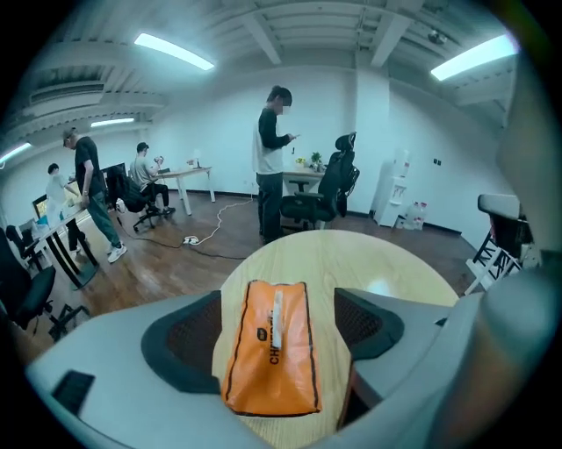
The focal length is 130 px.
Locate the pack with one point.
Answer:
(273, 346)

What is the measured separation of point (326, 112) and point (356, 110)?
0.48m

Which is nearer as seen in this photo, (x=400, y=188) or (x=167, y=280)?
(x=167, y=280)

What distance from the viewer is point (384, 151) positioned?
158.2cm

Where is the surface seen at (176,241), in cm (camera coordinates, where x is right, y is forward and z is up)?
(-123.8, 137.1, -20.2)

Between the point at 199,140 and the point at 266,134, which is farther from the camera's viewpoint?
the point at 199,140

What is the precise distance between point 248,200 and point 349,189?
1915 mm

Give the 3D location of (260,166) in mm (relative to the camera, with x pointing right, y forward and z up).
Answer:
(-158, 1091, 511)

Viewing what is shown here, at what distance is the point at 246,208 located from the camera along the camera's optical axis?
7.430ft

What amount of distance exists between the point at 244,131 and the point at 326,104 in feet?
4.78

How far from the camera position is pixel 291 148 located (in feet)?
6.76

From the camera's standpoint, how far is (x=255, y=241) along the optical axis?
149.2 cm

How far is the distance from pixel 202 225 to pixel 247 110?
2.13 m

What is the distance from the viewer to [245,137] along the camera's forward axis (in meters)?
2.13

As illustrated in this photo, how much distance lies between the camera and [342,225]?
1.83 meters

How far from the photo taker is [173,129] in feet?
7.46

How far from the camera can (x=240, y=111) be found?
1923 millimetres

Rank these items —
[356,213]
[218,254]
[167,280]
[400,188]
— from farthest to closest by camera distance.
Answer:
[356,213], [400,188], [218,254], [167,280]
